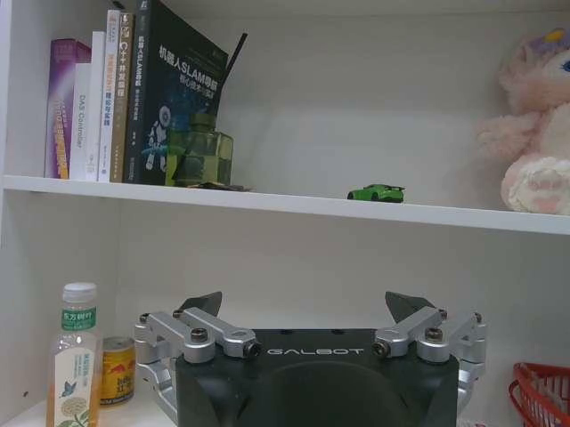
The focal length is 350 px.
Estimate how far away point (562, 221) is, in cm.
33.0
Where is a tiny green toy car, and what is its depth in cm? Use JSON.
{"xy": [375, 191], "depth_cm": 42.1}
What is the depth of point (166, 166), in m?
0.53
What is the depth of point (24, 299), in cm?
49.9
